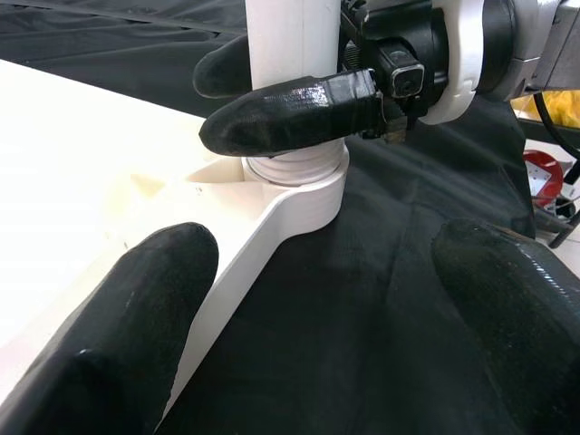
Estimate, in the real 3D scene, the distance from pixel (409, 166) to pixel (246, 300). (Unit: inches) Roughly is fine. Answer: 6 inches
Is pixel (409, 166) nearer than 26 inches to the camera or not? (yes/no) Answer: yes
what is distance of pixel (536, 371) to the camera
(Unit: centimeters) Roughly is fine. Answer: 6 centimeters
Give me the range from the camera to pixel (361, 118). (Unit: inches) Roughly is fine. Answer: 5 inches
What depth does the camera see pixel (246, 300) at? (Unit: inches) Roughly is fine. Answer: 7 inches
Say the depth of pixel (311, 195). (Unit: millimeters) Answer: 197 millimeters
